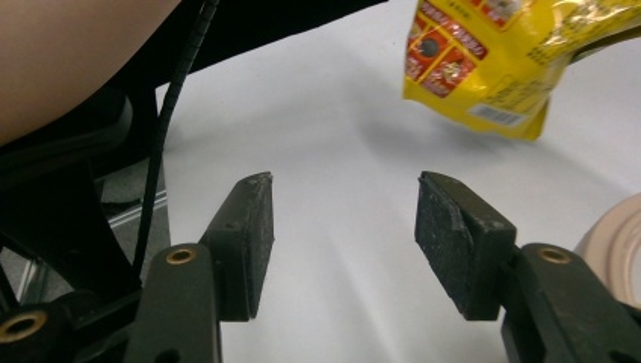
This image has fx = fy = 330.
Query: Is the tape roll at (616, 233) out past 130 mm from the camera?
Result: No
Query: Is pixel (569, 153) out past 500 mm from the camera?
Result: No
Query: Is pixel (73, 94) out past 90 mm from the camera?
Result: Yes
Query: Is pixel (508, 118) out past 280 mm from the camera?
Result: No
Query: Is pixel (58, 96) out past 150 mm from the camera?
Result: Yes
Query: Is pixel (374, 235) out past 300 mm from the camera?
Result: No
Query: Let me know the depth of pixel (495, 50).
Result: Around 177 mm
Query: Quick check: how far is pixel (58, 96) from the tape roll at (616, 233)?
Result: Around 281 mm
